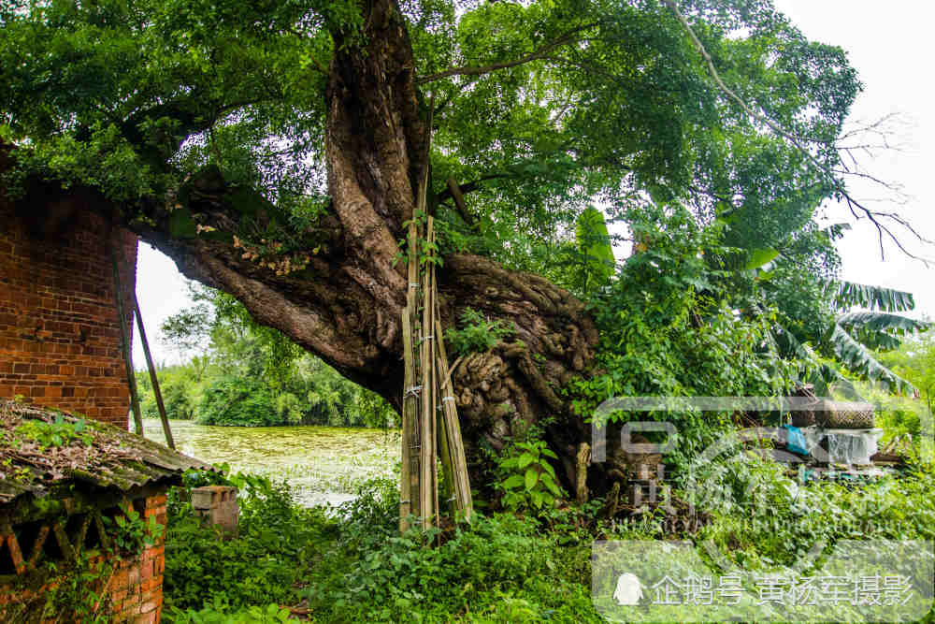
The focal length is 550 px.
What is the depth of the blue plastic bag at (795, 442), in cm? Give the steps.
Endpoints: (797, 427), (797, 455)
True span ≈ 30.6 cm
Apparent span = 455 − 427 = 28 px
Distance from the camera = focal length × true span ÷ apparent span = 550 × 30.6 ÷ 28 = 601.1 cm
